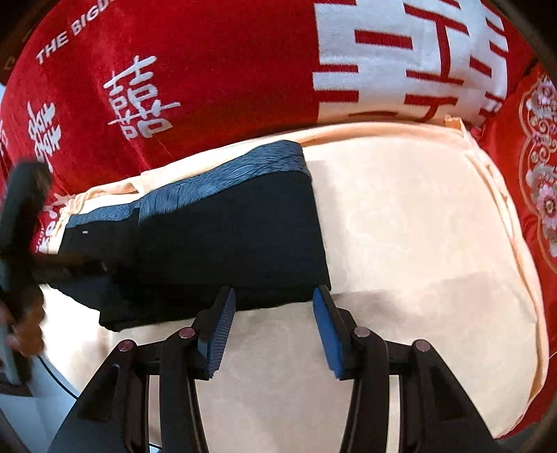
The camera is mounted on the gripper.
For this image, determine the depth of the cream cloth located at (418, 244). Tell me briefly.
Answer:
Roughly 7.2 inches from the viewpoint.
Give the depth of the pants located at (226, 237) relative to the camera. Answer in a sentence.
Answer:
I'd say 8.2 inches.
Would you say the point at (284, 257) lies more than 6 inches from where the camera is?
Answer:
yes
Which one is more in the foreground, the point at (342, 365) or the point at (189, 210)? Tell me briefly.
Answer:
Looks like the point at (342, 365).
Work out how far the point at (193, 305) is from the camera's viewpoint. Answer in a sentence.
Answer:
Its depth is about 7.6 inches.
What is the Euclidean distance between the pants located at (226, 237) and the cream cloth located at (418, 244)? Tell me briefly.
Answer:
Approximately 7.7 inches.
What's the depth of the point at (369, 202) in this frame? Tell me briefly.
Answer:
8.7 inches from the camera.
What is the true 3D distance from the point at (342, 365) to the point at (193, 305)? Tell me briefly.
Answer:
Approximately 6.5 inches.
